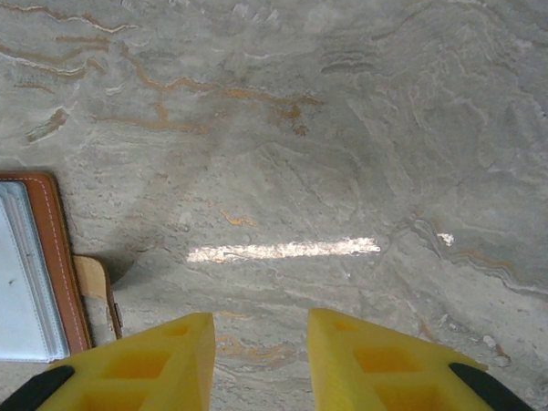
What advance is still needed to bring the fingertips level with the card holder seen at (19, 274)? Approx. 0.06 m.
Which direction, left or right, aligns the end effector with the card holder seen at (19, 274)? Confirmed: left.
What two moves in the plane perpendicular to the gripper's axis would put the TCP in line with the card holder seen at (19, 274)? It's 0.11 m to the left and 0.03 m down in the gripper's frame.
